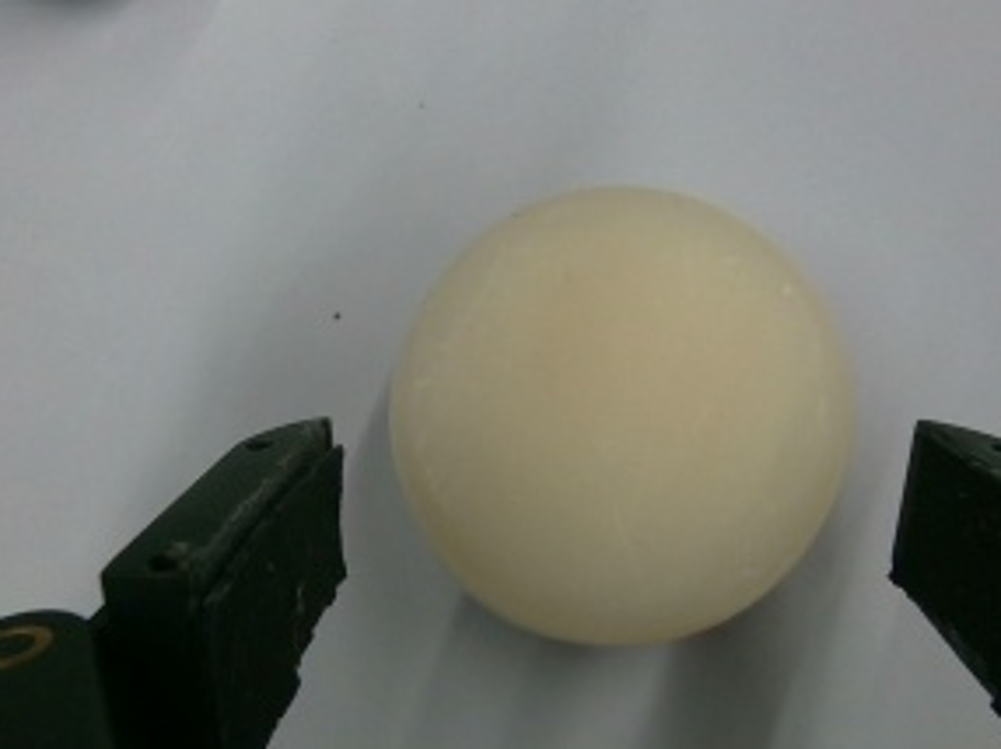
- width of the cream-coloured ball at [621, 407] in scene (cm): 6.3
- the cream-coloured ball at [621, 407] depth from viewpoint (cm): 10.0
